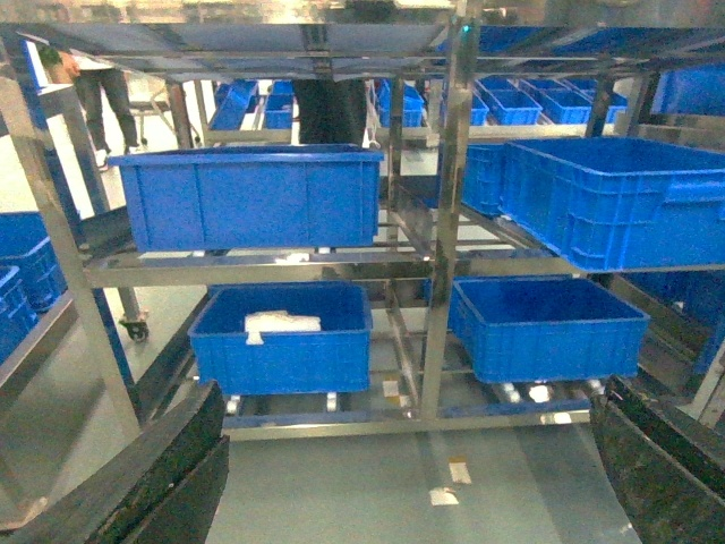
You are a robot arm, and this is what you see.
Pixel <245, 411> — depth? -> The depth is 1.168 metres.
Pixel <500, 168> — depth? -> The depth is 1.096 metres.
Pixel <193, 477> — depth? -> The depth is 0.091 metres.
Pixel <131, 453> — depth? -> The depth is 0.075 metres.
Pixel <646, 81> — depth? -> The depth is 1.355 metres.
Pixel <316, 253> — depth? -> The depth is 0.874 metres.
